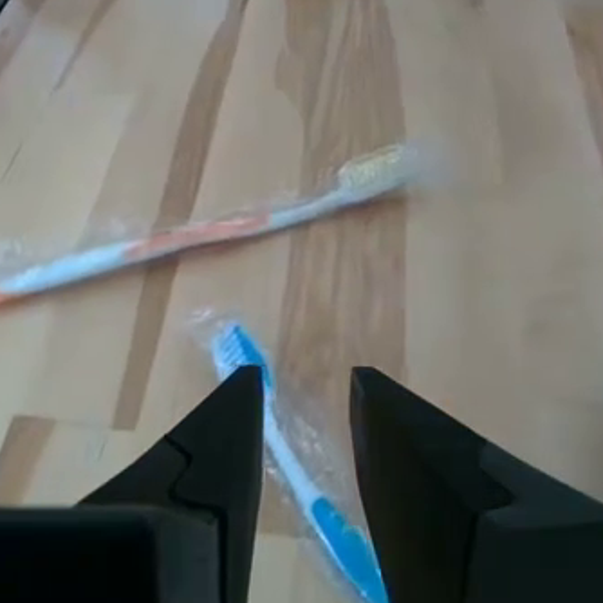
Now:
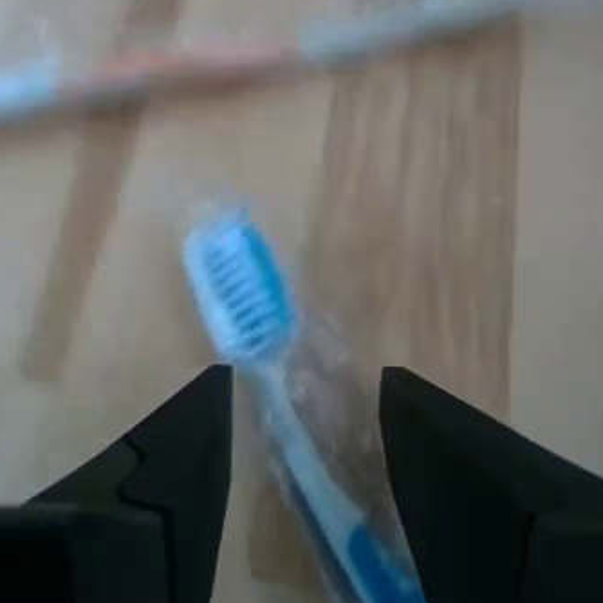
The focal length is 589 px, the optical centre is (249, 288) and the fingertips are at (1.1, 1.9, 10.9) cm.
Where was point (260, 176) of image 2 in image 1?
[249, 300]
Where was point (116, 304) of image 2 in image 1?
[167, 381]
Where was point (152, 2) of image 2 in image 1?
[178, 201]
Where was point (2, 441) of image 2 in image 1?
[106, 465]
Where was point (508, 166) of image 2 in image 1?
[399, 284]
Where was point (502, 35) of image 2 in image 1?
[394, 205]
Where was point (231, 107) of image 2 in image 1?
[230, 260]
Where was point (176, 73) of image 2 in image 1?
[195, 242]
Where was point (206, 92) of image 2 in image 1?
[214, 253]
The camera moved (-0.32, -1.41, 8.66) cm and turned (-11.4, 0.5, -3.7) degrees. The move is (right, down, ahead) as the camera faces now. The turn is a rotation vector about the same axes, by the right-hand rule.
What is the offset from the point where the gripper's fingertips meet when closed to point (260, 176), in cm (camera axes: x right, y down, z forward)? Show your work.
In image 1: (249, 300)
Lens distortion: small, but there's too little parallax to triangulate reliably
Estimated depth ≈ 13.6 cm
Right of the camera = (x - centre x) * depth / focal length = (260 - 249) * 13.6 / 589 = 0.3 cm
Down from the camera = (y - centre y) * depth / focal length = (176 - 288) * 13.6 / 589 = -2.6 cm
From the fingertips = (right, down, depth) - fingertips = (0.3, -2.6, 13.6) - (1.1, 1.9, 10.9) = (-0.8, -4.5, 2.7) cm
If I closed now, would that point be between the fingertips? no
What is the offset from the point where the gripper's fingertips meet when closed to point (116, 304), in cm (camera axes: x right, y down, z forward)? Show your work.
In image 1: (167, 381)
Lens distortion: small
With the camera's turn undone = (167, 381) rotated by (11.4, -0.5, 3.7) degrees = (161, 258)
Shift in y = 258 - 304 = -46 px
Pixels from centre = 258 - 288 = -30 px
Depth = (focal length * move down - pixels from centre * move ahead) / shift = (589 * (-1.41) - (-30) * 8.66) / (-46) = (-830.49 - (-259.8)) / (-46) = -570.69 / (-46) = 12.4 cm
Right of the camera = (x - centre x) * depth / focal length = (116 - 249) * 12.4 / 589 = -2.8 cm
Down from the camera = (y - centre y) * depth / focal length = (304 - 288) * 12.4 / 589 = 0.3 cm
From the fingertips = (right, down, depth) - fingertips = (-2.8, 0.3, 12.4) - (1.1, 1.9, 10.9) = (-3.9, -1.6, 1.5) cm
If I closed now, would that point be between the fingertips? no
